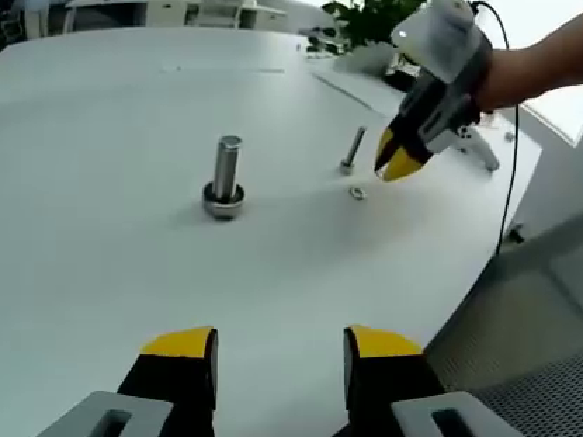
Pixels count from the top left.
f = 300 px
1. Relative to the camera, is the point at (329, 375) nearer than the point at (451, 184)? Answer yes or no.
Yes
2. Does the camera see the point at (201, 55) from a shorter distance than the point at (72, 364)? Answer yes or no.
No
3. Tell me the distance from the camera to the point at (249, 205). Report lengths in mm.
272
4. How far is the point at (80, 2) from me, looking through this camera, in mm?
1755
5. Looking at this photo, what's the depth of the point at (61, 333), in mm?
136
